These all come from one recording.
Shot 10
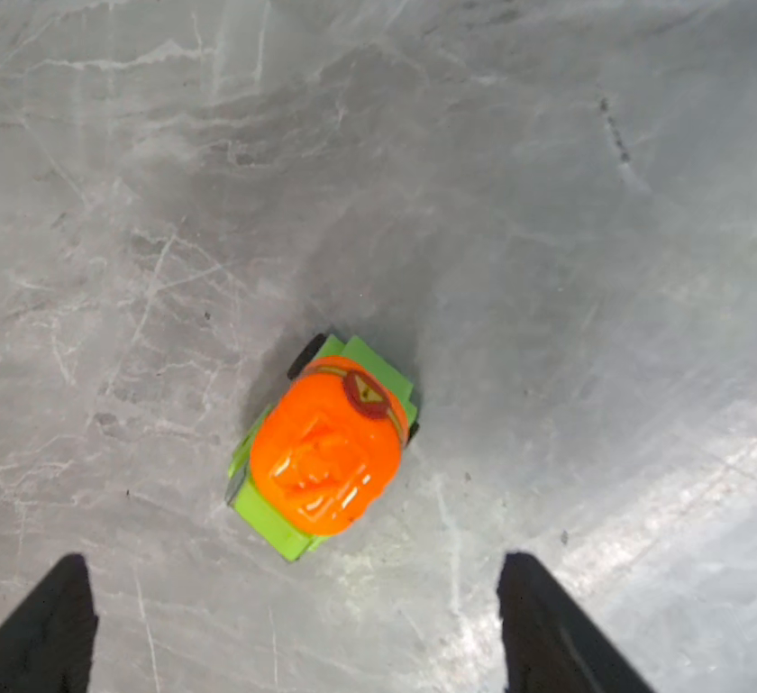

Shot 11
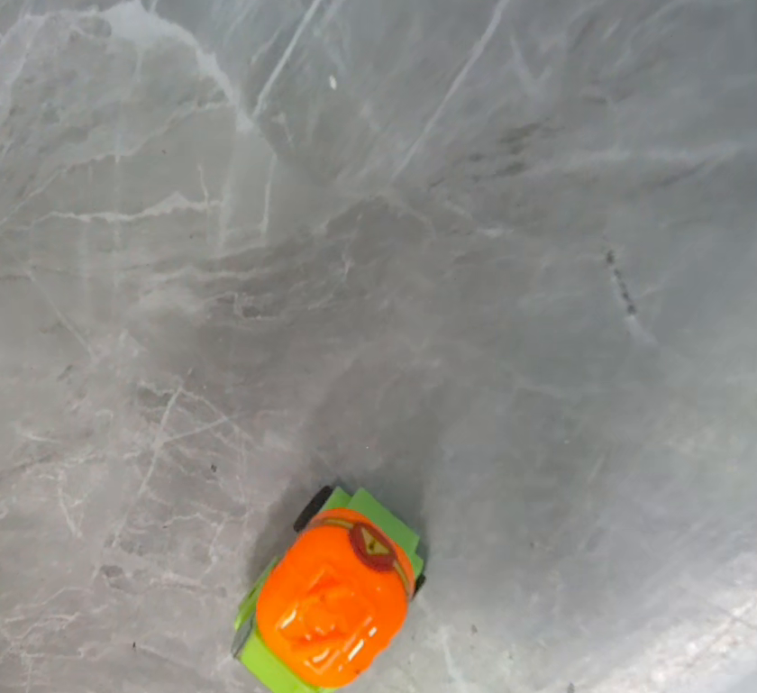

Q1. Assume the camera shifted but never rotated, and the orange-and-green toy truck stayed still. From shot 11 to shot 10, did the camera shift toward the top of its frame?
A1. No

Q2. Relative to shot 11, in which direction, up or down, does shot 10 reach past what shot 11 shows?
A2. Down

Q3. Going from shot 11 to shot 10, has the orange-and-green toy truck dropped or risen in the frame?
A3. Risen

